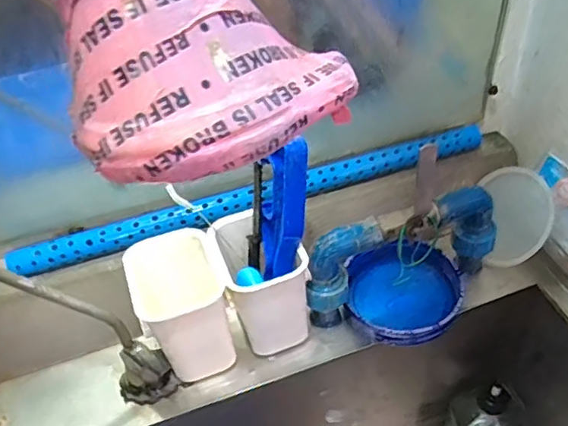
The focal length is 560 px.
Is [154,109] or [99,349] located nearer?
[154,109]

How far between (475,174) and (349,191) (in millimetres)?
150

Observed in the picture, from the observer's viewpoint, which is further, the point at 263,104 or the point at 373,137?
the point at 373,137

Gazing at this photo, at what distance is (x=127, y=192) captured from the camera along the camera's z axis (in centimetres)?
56.5

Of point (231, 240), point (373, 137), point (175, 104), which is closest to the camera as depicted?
point (175, 104)

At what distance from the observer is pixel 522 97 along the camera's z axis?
604 millimetres

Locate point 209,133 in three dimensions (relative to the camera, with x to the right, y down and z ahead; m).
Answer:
(-0.015, -0.016, 0.122)

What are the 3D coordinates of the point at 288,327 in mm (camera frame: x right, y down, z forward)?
(5, 109, 525)

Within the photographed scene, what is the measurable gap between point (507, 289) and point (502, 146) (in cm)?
16.5

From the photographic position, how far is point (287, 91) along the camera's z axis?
0.130m

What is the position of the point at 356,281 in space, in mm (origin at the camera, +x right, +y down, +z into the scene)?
(76, 72, 577)

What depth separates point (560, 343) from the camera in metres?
0.564

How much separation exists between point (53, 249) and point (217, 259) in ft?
0.532

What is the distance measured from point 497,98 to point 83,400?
527 millimetres

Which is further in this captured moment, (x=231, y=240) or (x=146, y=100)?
(x=231, y=240)

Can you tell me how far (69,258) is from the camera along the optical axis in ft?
1.776

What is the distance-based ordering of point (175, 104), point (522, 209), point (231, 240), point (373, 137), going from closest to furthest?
point (175, 104)
point (231, 240)
point (522, 209)
point (373, 137)

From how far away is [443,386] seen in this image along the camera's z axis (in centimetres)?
68.8

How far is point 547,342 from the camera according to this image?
576 mm

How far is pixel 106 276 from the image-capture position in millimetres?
552

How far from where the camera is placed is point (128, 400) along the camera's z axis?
0.515 meters

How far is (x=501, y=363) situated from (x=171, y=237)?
40.8 centimetres
